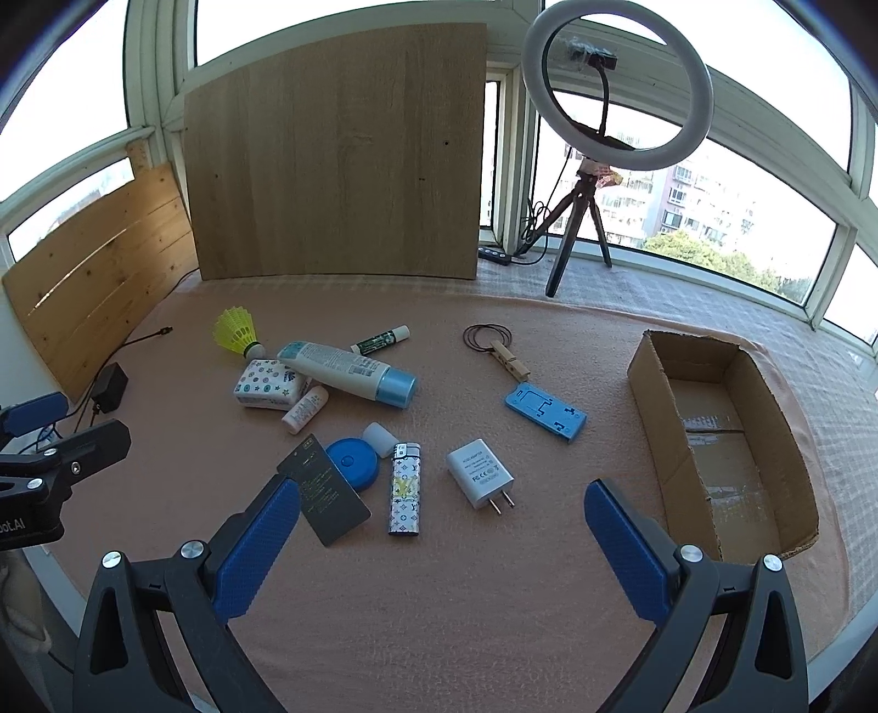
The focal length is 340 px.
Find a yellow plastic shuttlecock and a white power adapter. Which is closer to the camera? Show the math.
Yellow plastic shuttlecock: at (233, 330), depth ~ 35.4 cm
White power adapter: at (480, 474), depth ~ 25.1 cm
Depths: 25.1 < 35.4
Answer: white power adapter
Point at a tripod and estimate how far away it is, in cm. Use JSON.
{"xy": [580, 196], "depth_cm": 41.9}
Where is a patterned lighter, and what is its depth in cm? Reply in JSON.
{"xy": [406, 454], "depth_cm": 27.9}
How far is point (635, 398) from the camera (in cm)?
32.3
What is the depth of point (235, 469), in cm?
27.3
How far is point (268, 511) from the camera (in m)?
0.083
